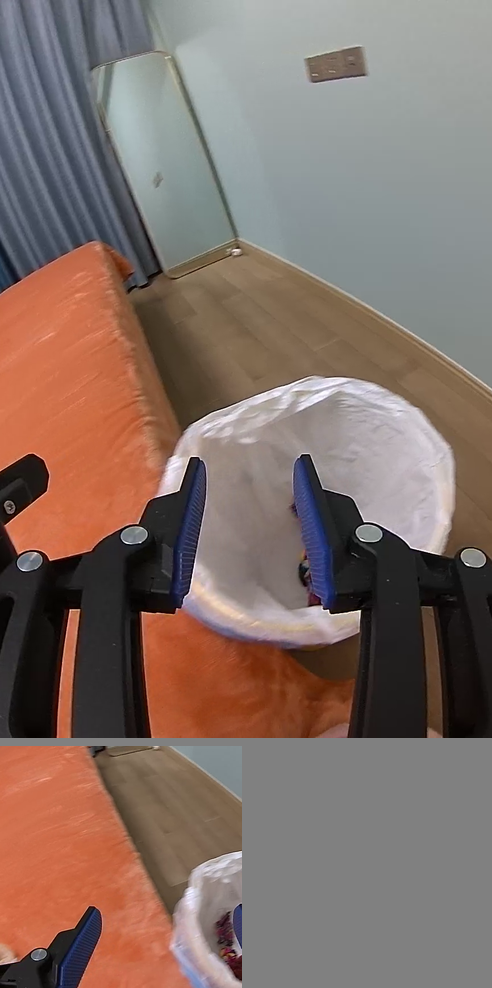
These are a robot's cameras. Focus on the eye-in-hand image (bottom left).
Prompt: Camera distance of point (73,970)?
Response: Its depth is about 8.4 centimeters.

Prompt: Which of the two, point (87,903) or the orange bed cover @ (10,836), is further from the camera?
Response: The orange bed cover @ (10,836) is more distant.

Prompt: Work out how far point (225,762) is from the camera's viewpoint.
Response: Somewhere near 113.5 centimeters.

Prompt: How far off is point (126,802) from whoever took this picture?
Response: Point (126,802) sits about 135.9 centimeters away.

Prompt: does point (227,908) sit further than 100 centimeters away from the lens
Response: No.

